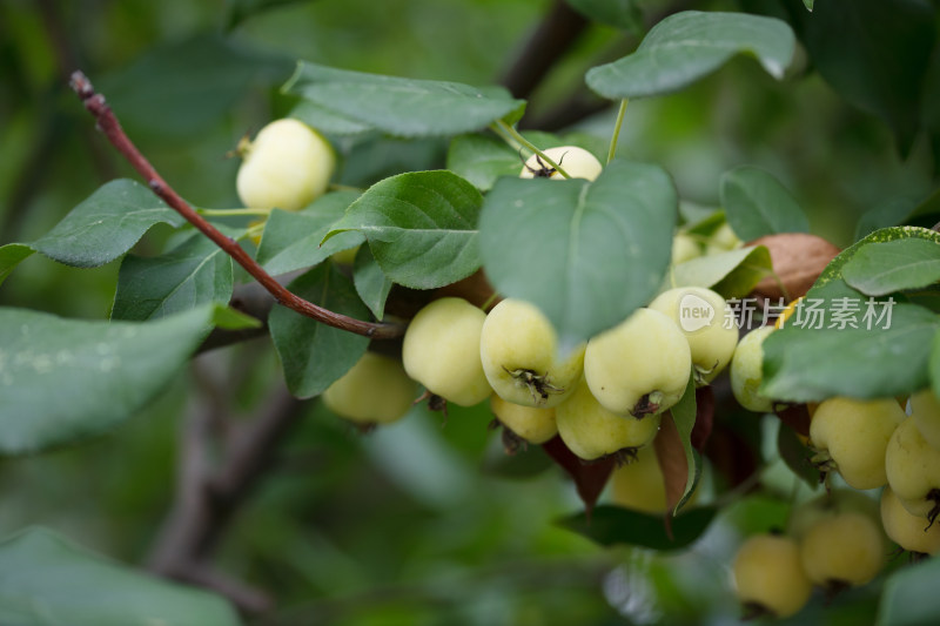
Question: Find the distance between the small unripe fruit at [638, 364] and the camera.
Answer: Approx. 24.8 cm.

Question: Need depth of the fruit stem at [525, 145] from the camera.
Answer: Approx. 28.2 cm.

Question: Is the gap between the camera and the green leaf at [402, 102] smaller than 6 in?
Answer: No.

